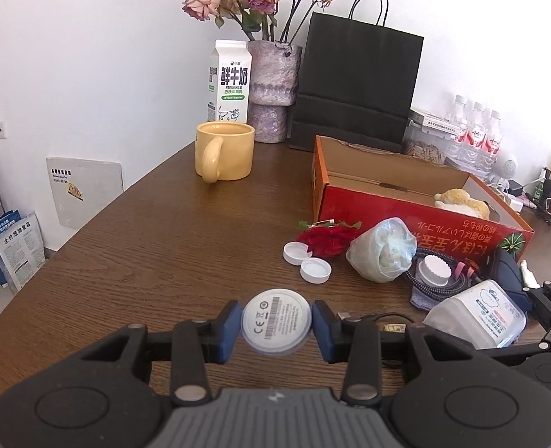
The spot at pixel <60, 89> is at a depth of 76 centimetres.
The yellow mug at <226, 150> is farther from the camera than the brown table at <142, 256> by 15 centimetres.
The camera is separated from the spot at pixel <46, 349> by 16 centimetres.
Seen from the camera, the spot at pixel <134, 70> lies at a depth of 71 centimetres.
